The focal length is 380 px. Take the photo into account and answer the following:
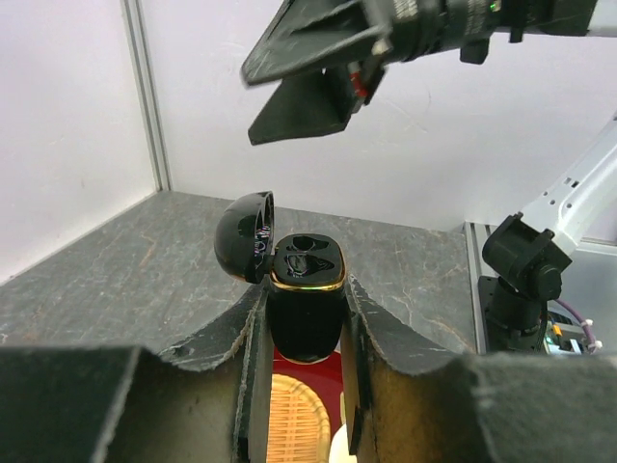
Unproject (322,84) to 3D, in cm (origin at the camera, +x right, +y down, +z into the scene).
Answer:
(0.7, -12.3, 31.3)

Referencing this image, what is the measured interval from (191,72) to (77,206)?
1.189 ft

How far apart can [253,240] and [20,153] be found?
2.264 ft

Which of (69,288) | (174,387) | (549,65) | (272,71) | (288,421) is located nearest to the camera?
(174,387)

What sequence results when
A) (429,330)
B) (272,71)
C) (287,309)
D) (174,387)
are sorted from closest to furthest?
1. (174,387)
2. (287,309)
3. (272,71)
4. (429,330)

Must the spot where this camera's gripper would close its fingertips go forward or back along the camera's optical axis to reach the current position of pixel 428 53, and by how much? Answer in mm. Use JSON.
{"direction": "forward", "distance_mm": 142}

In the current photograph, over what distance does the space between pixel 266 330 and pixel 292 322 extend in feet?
0.051

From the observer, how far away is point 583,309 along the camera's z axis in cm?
55.6

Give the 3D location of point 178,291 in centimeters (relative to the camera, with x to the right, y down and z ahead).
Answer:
(-20.7, 9.1, 57.8)

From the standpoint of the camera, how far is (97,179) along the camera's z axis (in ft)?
2.535

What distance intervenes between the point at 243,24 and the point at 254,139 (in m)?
0.548

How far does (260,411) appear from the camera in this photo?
8.8cm

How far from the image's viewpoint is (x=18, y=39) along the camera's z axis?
586mm

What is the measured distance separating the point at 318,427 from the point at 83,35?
2.528ft

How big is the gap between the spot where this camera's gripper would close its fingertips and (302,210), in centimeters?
68.8

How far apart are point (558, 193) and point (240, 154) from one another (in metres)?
0.635

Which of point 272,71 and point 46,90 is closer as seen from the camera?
point 272,71

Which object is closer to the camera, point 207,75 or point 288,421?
point 288,421

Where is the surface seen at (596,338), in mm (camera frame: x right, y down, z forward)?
(381, 142, 503)

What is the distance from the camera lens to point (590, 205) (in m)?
0.421

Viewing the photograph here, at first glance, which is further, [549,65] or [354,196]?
[354,196]

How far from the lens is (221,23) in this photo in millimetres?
743

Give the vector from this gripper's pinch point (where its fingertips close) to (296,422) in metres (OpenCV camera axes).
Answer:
(-0.016, 0.170, 0.222)

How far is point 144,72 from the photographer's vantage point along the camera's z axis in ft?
2.696

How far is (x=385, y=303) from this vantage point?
1.852ft

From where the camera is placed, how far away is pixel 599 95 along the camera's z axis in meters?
0.625

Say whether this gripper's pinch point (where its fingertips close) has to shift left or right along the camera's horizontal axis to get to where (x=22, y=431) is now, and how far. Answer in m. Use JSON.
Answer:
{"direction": "left", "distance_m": 0.021}
